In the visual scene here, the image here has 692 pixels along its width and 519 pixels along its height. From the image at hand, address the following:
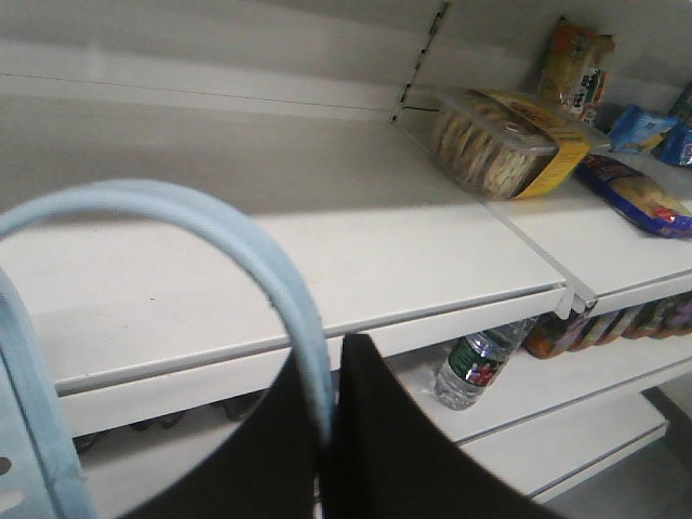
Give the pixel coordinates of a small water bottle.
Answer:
[476,362]

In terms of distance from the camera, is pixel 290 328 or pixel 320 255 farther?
pixel 320 255

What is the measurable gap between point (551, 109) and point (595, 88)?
3.97 inches

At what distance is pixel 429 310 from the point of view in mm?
450

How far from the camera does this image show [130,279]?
362 millimetres

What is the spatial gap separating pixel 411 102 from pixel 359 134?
0.12 metres

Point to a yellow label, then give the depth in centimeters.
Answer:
(559,163), 65.0 centimeters

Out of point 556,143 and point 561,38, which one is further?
point 561,38

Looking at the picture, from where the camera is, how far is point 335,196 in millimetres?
541

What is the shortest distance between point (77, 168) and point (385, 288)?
27.1cm

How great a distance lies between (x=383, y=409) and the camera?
8.5 cm

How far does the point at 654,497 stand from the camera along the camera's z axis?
1.37 m

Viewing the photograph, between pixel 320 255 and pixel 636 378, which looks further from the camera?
pixel 636 378

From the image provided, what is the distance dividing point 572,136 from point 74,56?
21.86 inches

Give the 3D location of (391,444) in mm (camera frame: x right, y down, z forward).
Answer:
(8, 30, 75)

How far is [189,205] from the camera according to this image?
4.36 inches

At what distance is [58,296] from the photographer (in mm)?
332

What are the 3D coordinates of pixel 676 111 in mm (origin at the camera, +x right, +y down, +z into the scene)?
(695, -253, 1106)

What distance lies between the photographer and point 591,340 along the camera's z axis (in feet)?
2.85
